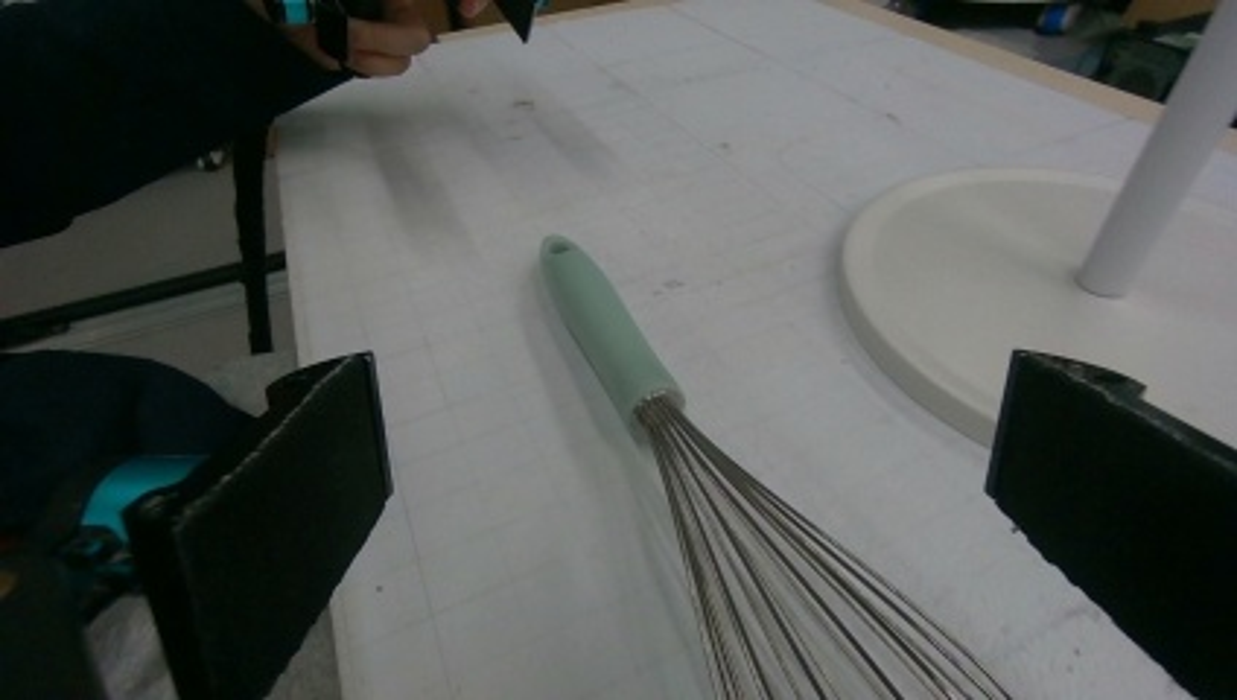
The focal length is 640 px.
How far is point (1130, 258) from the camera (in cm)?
24.4
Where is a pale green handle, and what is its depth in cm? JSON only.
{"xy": [634, 374], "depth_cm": 21.2}
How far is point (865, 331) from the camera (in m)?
0.25
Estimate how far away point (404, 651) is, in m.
0.17
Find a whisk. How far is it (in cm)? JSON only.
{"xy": [812, 634], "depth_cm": 17.3}
